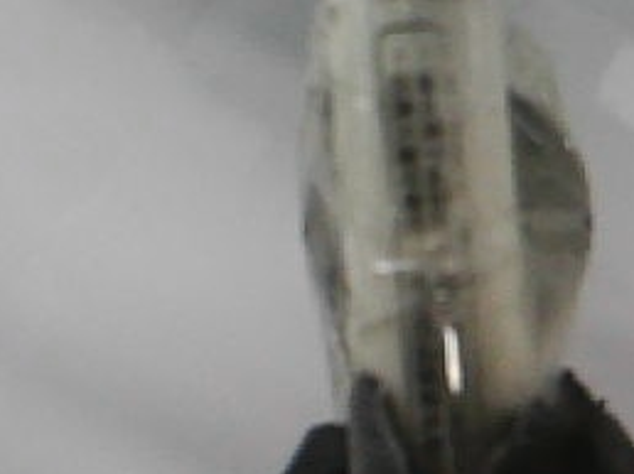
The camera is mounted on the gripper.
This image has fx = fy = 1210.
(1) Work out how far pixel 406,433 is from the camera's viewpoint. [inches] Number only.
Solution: 4.1
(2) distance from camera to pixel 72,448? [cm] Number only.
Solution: 28.3
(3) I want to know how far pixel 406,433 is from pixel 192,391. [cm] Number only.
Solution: 14.1
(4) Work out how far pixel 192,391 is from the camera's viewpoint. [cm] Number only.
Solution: 24.1
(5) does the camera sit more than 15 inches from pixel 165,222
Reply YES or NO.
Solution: NO.
